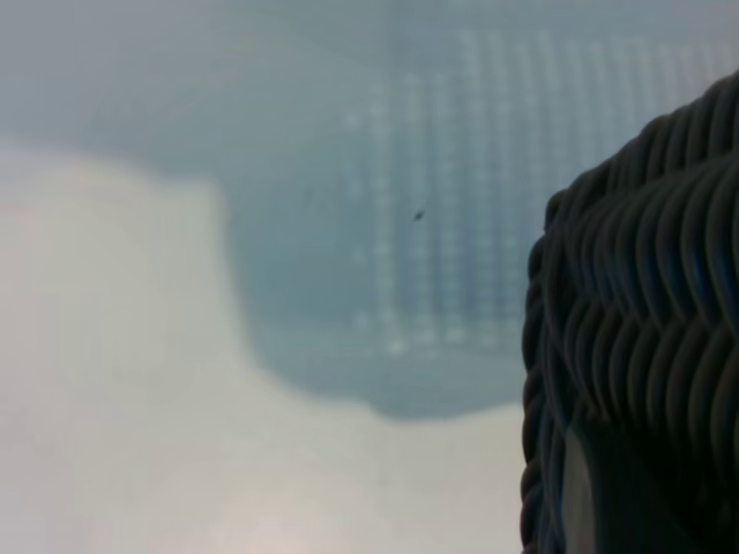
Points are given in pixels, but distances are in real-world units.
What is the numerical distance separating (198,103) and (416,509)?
0.549ft

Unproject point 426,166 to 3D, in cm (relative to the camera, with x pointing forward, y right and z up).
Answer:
(23.3, 1.9, 3.7)

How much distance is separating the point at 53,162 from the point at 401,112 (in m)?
0.121

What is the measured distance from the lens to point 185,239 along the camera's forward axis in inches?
8.05

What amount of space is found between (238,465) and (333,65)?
14.7 centimetres

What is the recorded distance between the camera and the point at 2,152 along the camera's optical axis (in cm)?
18.2

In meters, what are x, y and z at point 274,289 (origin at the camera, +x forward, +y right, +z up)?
(0.215, -0.037, -0.010)

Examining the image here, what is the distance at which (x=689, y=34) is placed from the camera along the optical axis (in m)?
0.274

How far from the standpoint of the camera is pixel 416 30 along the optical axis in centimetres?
23.1

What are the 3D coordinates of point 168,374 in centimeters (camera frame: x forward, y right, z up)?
(20.1, -7.0, -3.8)

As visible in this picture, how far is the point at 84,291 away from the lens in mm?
194

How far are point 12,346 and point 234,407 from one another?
7.1 cm

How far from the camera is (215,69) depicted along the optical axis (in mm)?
207

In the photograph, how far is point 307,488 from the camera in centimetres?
21.3

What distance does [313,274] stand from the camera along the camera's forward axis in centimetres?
21.9

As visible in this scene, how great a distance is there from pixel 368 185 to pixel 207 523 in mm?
131

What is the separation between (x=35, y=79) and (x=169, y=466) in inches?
5.11

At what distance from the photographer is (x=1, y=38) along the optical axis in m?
0.180
